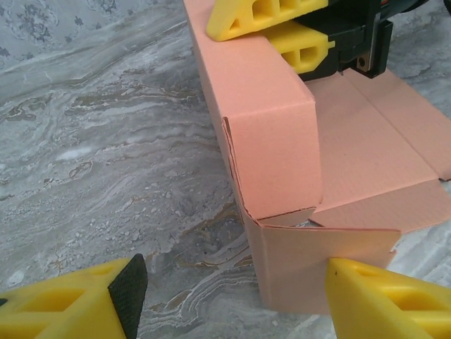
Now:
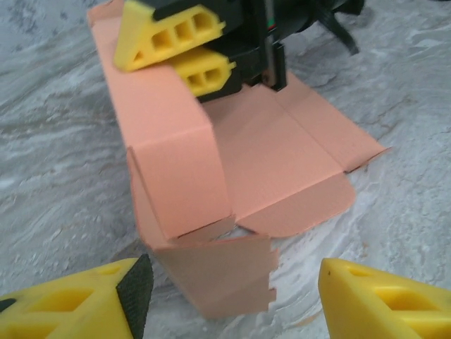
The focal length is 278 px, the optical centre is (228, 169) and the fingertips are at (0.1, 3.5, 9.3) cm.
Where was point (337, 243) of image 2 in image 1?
[431, 254]
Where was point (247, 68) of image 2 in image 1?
[349, 49]
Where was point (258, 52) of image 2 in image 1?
[364, 31]
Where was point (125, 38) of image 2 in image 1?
[223, 4]
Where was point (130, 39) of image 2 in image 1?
[229, 5]
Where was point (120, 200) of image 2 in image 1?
[189, 179]
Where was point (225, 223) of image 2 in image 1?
[305, 213]
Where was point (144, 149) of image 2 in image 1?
[239, 121]
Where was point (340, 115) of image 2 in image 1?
[435, 111]
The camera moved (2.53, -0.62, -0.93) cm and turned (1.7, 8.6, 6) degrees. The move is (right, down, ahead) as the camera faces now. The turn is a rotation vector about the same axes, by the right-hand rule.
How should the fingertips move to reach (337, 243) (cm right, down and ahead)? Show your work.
Match in image 1: (431, 254)
Lens distortion: small
Corrected for the turn = (431, 254) rotated by (-1.7, -8.6, -6) degrees = (381, 237)
Disparity in x = 381 - 337 = 44 px
Pixels from centre = 381 - 228 = 153 px
Depth = (focal length * move right - pixels from centre * move ahead) / disparity = (278 * 2.53 - 153 * (-0.93)) / 44 = (703.34 - (-142.29)) / 44 = 845.63 / 44 = 19.2 cm
Right of the camera = (x - centre x) * depth / focal length = (337 - 228) * 19.2 / 278 = 7.5 cm
Down from the camera = (y - centre y) * depth / focal length = (243 - 169) * 19.2 / 278 = 5.1 cm
From the fingertips = (right, down, depth) - fingertips = (7.5, 5.1, 19.2) - (0.1, 3.5, 9.3) = (7.4, 1.6, 9.9) cm
Between the fingers? no
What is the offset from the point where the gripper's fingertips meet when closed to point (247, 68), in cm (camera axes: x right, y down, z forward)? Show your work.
Match in image 1: (349, 49)
Lens distortion: small
Corrected for the turn = (349, 49) rotated by (-1.7, -8.6, -6) degrees = (289, 55)
Disparity in x = 289 - 247 = 42 px
Pixels from centre = 289 - 228 = 61 px
Depth = (focal length * move right - pixels from centre * move ahead) / disparity = (278 * 2.53 - 61 * (-0.93)) / 42 = (703.34 - (-56.73)) / 42 = 760.07 / 42 = 18.1 cm
Right of the camera = (x - centre x) * depth / focal length = (247 - 228) * 18.1 / 278 = 1.2 cm
Down from the camera = (y - centre y) * depth / focal length = (68 - 169) * 18.1 / 278 = -6.6 cm
From the fingertips = (right, down, depth) - fingertips = (1.2, -6.6, 18.1) - (0.1, 3.5, 9.3) = (1.1, -10.1, 8.8) cm
Between the fingers? no
